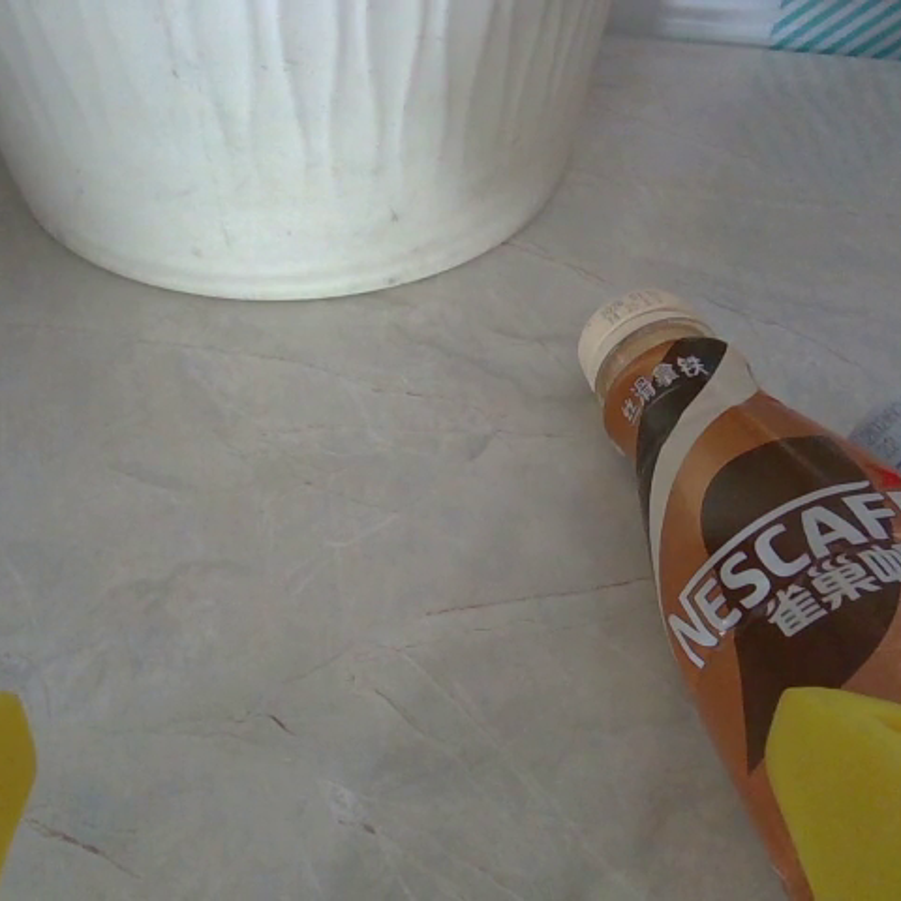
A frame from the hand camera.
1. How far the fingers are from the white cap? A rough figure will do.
about 138 mm
